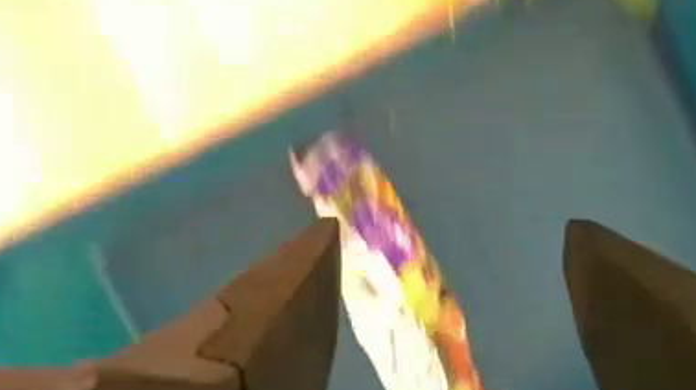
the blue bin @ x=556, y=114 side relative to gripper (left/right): Right
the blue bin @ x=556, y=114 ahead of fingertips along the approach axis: 12.4 centimeters
